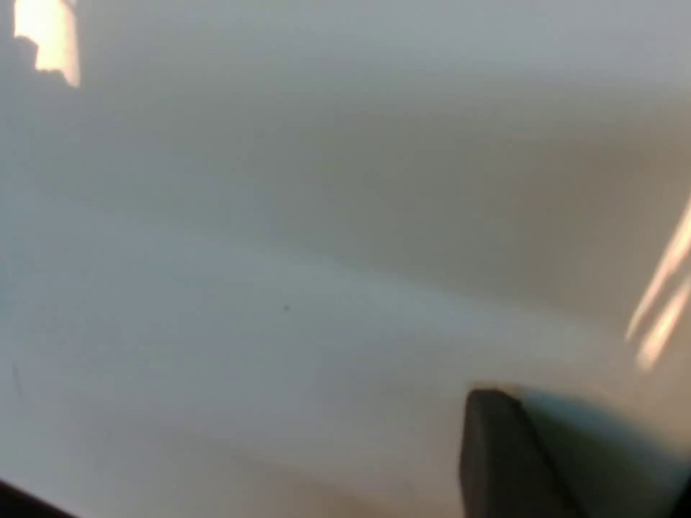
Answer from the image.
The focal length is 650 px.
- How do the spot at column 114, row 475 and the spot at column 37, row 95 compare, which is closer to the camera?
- The spot at column 37, row 95.
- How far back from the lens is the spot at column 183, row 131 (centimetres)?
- 12 cm.
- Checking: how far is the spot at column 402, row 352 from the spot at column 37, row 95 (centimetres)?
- 9 cm.
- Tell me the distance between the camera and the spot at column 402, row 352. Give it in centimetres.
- 12 cm.
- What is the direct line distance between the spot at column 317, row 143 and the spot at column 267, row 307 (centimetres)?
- 3 cm.
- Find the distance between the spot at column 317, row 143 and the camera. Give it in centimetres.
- 12 cm.
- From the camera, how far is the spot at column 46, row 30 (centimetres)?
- 13 cm.
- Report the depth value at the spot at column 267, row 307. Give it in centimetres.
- 13 cm.
